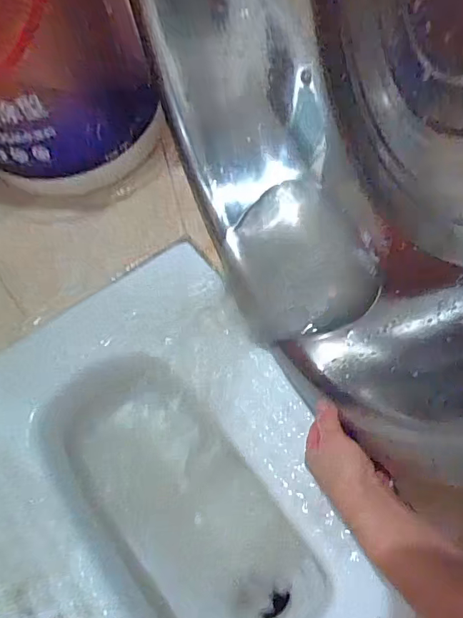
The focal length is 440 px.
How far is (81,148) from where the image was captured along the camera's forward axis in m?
0.629

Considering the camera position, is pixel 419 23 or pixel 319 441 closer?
pixel 319 441

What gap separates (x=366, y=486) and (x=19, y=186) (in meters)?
0.595

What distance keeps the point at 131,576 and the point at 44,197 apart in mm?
495

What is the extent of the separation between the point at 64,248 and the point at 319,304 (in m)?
0.361

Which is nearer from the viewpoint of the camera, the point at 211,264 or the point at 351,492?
the point at 351,492

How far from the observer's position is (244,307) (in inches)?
20.74

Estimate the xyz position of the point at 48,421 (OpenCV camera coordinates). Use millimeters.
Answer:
(-204, 142, 550)

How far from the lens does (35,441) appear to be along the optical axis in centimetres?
54.1

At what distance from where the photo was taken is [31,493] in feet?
1.678

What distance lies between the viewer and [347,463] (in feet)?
1.085

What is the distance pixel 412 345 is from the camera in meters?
0.312

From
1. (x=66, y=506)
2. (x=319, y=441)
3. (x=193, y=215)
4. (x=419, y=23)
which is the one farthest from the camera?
(x=193, y=215)

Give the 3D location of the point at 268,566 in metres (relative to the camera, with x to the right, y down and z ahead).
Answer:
(0.047, 0.340, 0.513)

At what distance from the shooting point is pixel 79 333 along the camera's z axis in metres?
0.592

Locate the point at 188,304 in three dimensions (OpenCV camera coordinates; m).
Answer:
(-0.043, 0.006, 0.584)

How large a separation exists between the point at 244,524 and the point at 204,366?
216mm

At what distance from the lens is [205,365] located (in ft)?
1.776

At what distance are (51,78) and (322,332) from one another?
0.377 metres

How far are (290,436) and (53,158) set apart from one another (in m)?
0.433

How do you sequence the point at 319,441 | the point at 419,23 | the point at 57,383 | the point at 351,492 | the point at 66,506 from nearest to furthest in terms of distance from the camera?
the point at 351,492 < the point at 319,441 < the point at 419,23 < the point at 66,506 < the point at 57,383

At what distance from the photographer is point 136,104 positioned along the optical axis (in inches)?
24.57

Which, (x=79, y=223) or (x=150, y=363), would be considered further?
(x=79, y=223)
